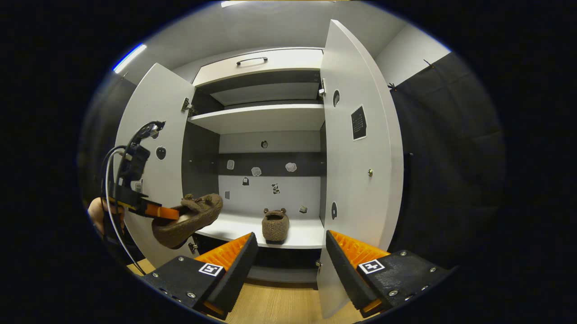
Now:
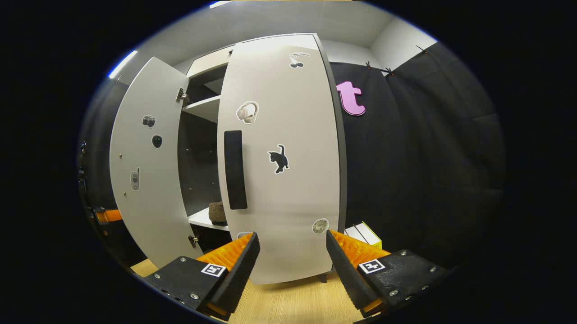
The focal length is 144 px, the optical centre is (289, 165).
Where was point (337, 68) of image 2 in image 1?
hidden
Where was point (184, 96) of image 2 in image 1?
[189, 106]
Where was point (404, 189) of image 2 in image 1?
hidden
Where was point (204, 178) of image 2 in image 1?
[205, 188]
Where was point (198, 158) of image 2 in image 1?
[200, 169]
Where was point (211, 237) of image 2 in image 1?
[209, 244]
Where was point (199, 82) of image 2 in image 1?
[205, 91]
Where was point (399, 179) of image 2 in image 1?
hidden
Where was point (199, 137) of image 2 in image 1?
[202, 148]
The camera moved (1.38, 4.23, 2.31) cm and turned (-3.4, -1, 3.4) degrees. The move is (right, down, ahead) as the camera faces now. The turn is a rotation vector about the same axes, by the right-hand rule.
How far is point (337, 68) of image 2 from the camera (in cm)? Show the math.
Same point in image 1: hidden, so can't triangulate
Estimated depth: about 79.8 cm
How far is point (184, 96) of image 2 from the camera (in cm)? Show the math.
Same point in image 1: (189, 106)
Lens distortion: too large to triangulate
Estimated depth: about 36.5 cm
